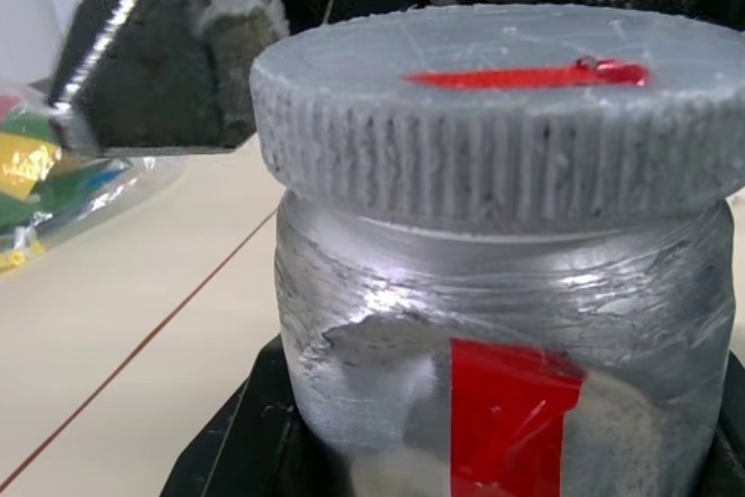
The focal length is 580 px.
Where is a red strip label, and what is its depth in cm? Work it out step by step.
Location: (515, 394)
Endpoints: (451, 488), (559, 488)
Apparent size = 559 - 451 = 108 px
Real size ≈ 1.1 cm
Depth = focal length · real size / apparent size = 580 · 1.1 / 108 = 5.9 cm
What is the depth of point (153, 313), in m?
0.323
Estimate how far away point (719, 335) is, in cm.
5.9
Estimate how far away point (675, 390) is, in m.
0.057
